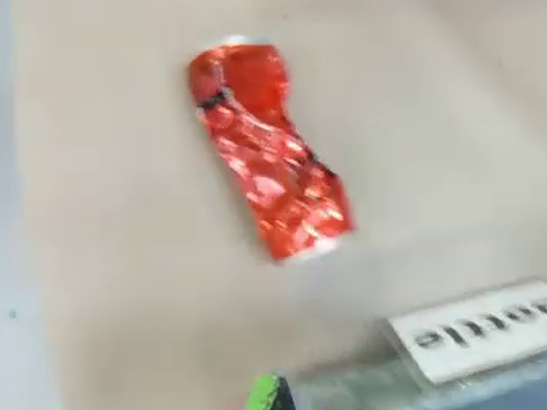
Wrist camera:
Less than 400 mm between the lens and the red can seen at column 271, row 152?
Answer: yes
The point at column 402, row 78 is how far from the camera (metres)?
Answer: Its depth is about 0.346 m.
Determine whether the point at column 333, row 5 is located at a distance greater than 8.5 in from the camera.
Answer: yes
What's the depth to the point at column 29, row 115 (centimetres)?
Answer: Roughly 32.7 cm.
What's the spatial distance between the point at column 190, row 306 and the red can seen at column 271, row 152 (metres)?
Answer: Roughly 0.105 m in a straight line.
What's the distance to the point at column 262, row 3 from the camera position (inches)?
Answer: I'd say 13.5 in.
